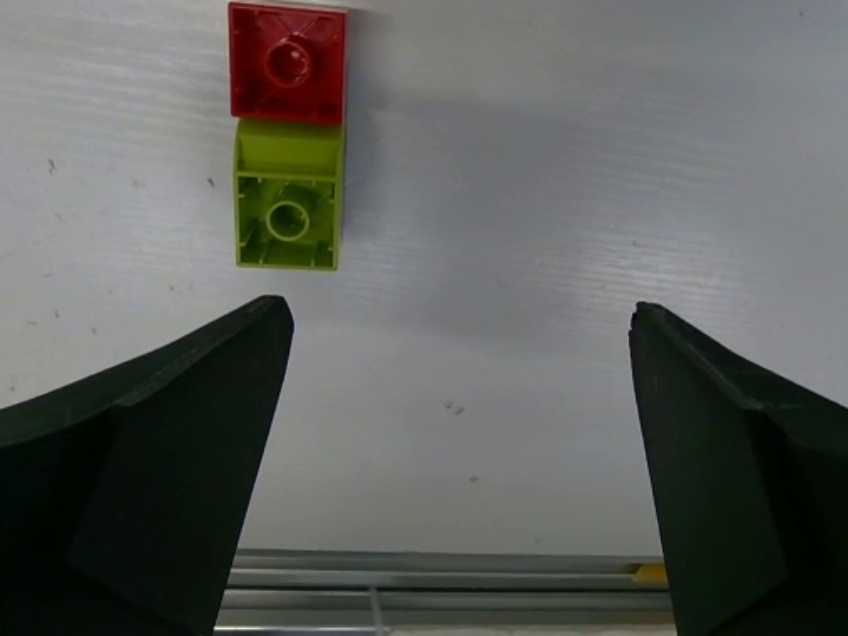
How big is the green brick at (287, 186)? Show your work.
Real size ≈ 4.5 cm
Edges: (284, 266), (290, 124)
Size in pixels = √((290 - 284)² + (266 - 124)²) = 142 px
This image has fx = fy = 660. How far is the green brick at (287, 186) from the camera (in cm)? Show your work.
Depth = focal length · real size / size in pixels = 660 · 4.5 / 142 = 20.9 cm
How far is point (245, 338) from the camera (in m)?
0.124
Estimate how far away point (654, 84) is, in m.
0.233
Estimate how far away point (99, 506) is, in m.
0.079
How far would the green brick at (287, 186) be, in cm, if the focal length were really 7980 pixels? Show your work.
Depth = focal length · real size / size in pixels = 7980 · 4.5 / 142 = 252.9 cm
